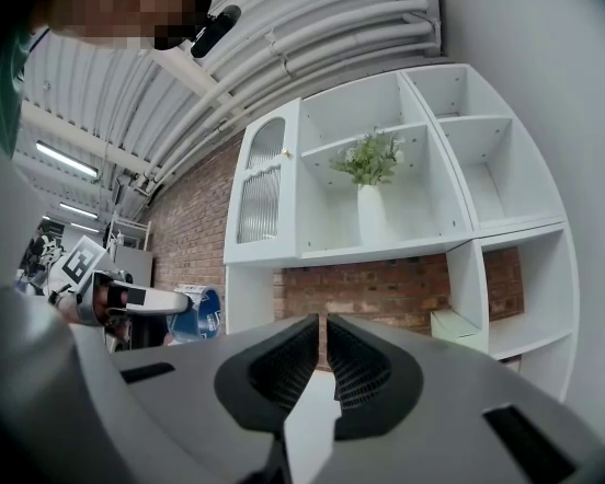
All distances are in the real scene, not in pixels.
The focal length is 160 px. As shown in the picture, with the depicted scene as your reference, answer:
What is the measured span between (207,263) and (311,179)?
43.16 inches

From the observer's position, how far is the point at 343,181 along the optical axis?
623mm

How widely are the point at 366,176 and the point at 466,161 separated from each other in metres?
0.458

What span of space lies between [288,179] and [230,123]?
1404 millimetres

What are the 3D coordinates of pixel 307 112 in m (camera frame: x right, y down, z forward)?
(0.009, -0.569, 0.612)

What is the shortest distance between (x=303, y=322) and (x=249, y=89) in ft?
5.255

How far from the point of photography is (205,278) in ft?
3.983

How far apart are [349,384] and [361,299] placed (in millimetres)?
607

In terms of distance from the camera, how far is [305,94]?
1112 millimetres

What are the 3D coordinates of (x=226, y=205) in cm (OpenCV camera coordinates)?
(-60.4, -28.4, 124.7)

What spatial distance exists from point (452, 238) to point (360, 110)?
0.665m

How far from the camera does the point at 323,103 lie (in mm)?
575

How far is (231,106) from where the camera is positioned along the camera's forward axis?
3.729 feet

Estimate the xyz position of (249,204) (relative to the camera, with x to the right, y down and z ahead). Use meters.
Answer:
(-0.189, -0.132, 0.571)

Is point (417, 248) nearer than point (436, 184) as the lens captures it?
Yes

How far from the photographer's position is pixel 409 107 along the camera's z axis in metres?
0.410

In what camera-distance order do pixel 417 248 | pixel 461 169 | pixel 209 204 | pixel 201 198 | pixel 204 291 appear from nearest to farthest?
1. pixel 204 291
2. pixel 417 248
3. pixel 461 169
4. pixel 209 204
5. pixel 201 198

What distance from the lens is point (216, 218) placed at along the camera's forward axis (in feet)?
4.210

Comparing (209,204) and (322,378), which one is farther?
(209,204)

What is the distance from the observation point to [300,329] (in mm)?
91

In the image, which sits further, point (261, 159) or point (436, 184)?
point (261, 159)

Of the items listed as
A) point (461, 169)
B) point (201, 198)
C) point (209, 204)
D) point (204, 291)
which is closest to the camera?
point (204, 291)

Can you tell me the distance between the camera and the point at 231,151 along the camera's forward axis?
4.729 ft
